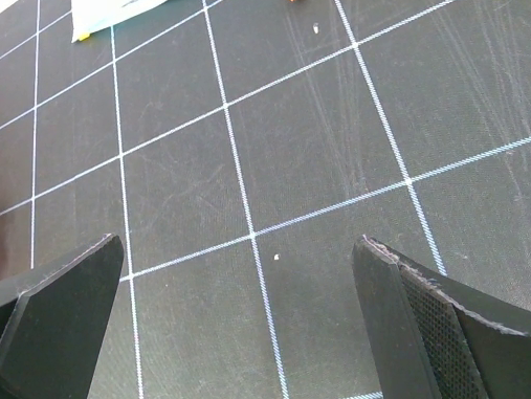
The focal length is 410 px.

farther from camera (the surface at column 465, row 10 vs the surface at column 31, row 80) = surface at column 31, row 80
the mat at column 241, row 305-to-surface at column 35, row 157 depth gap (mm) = 130
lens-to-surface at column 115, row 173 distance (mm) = 344
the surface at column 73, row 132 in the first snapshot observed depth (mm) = 382
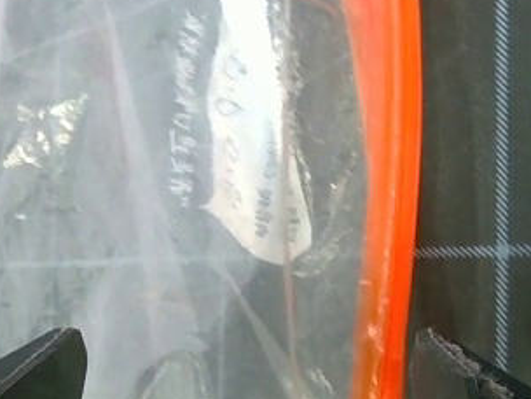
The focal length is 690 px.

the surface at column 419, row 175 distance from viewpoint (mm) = 208
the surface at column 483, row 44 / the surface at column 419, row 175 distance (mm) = 41
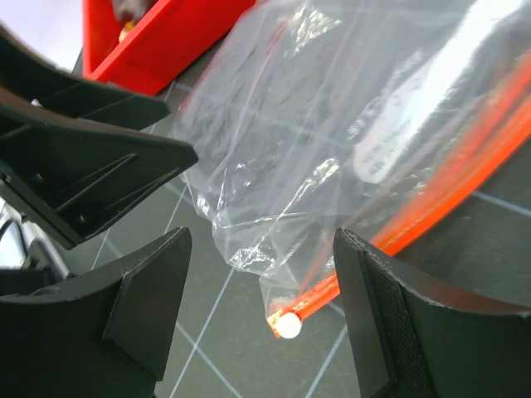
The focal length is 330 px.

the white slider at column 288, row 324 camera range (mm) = 198
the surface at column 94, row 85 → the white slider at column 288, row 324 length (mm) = 212
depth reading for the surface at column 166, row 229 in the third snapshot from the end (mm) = 306
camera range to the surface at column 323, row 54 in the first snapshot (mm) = 296
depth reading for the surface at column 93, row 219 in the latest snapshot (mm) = 175
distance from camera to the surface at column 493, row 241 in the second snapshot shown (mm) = 192
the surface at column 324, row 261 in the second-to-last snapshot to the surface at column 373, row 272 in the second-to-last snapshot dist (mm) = 46
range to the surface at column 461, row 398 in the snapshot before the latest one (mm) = 115
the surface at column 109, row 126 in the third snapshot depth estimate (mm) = 165
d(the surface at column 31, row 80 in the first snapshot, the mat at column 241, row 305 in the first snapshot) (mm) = 359
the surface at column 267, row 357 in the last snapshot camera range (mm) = 250
